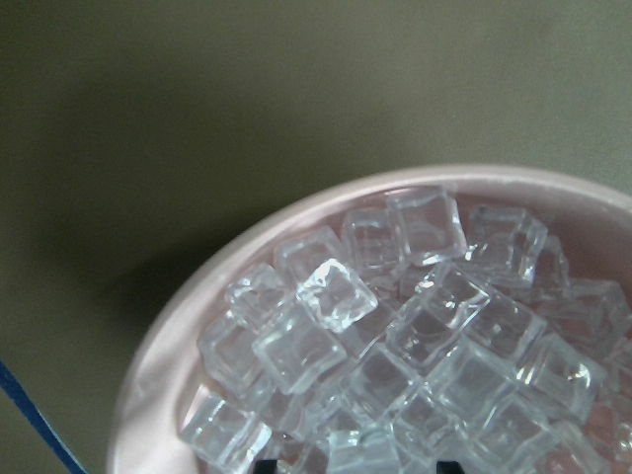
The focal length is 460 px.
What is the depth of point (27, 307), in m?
0.231
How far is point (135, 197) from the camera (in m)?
0.216
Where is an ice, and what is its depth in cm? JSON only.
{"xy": [425, 214], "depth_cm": 15.3}
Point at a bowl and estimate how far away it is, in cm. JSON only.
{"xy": [585, 212], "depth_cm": 12.9}
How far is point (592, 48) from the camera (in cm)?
19.4
